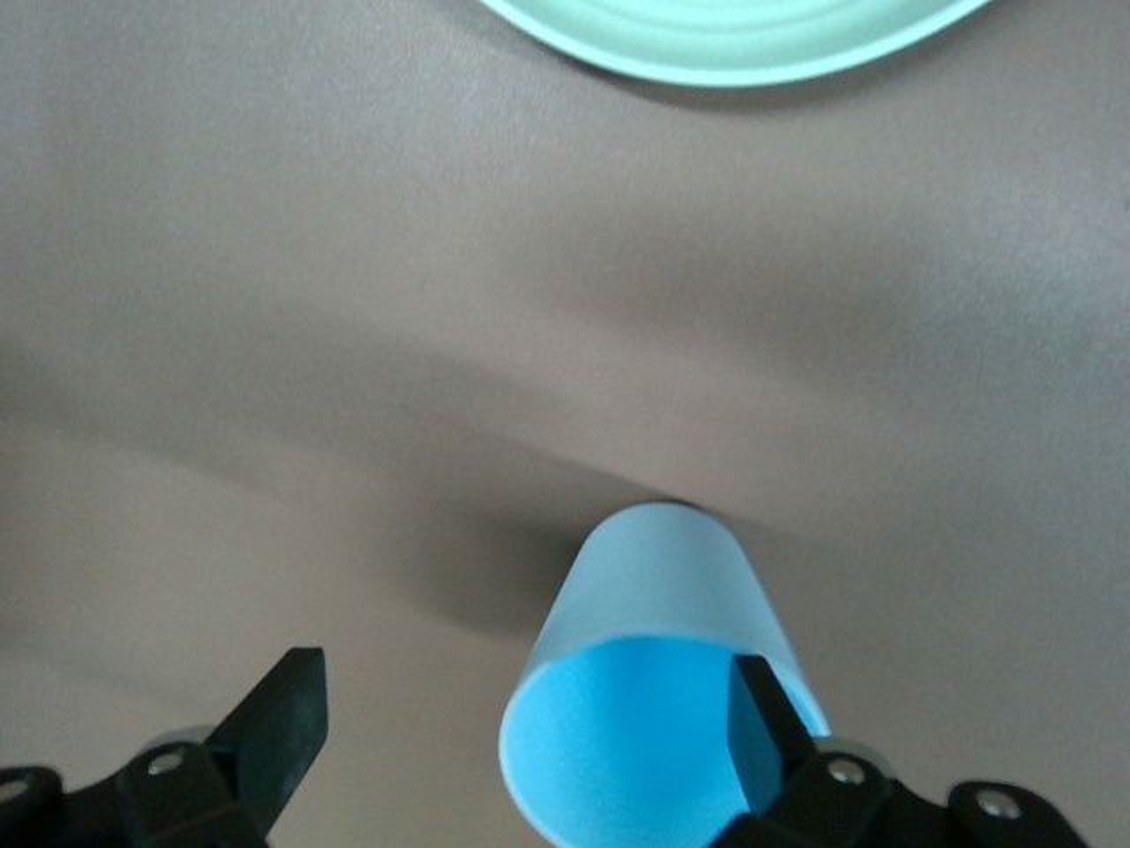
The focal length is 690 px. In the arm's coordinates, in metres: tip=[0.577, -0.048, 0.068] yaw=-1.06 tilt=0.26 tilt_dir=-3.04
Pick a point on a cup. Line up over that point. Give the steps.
Cup: pixel (662, 585)
Where the gripper would land: (527, 690)
Gap right in the picture ~ 0.031 m
Gap up in the picture ~ 0.023 m
Picture right, in the arm's axes = (cos(yaw), sin(yaw)) = (cos(-1.06), sin(-1.06)) = (0.489, -0.872)
Picture up, in the arm's axes = (-sin(yaw), cos(yaw)) = (0.872, 0.489)
Move = gap right * picture right + gap up * picture up = 0.031 * (0.489, -0.872) + 0.023 * (0.872, 0.489) = (0.035, -0.016) m
Goal = tip + move = (0.577, -0.048) + (0.035, -0.016) = (0.612, -0.064) m
Distance to move = sqrt(0.035**2 + (-0.016)**2) = 0.038 m
Lined up to begin with (within 0.02 m)? 0.038 >= 0.02, so no
